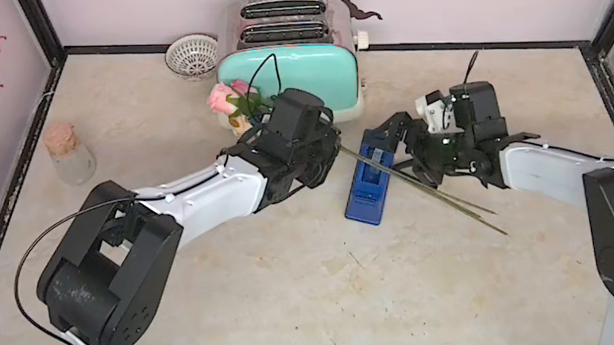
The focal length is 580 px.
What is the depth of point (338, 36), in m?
1.020
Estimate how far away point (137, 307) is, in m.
0.502
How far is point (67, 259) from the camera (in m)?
0.507
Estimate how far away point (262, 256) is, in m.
0.940
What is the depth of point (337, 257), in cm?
93.5
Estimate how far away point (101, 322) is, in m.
0.485
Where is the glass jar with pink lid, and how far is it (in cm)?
(75, 161), 98.5 cm
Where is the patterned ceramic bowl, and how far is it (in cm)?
(191, 54), 119.2 cm
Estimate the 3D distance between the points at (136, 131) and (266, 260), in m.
0.369
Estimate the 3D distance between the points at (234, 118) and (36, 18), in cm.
51.4
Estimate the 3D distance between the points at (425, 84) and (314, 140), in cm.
41.4
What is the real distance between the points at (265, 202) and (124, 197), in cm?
21.8
